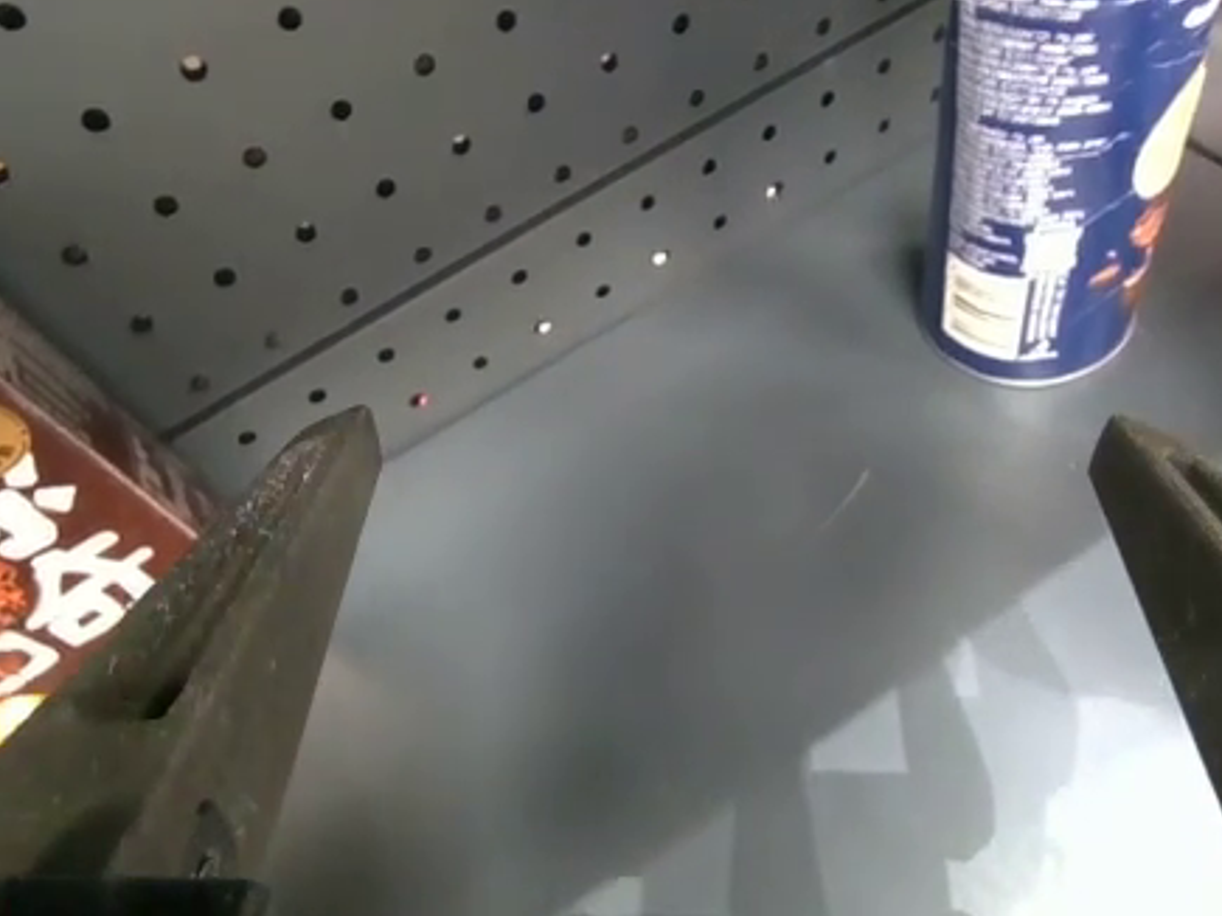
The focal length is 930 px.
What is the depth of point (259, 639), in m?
0.09
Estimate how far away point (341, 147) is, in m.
0.24
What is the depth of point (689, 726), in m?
0.25
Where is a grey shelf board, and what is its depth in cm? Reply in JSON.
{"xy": [748, 717], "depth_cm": 24.7}
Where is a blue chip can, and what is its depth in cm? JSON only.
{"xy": [1077, 49], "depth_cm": 19.3}
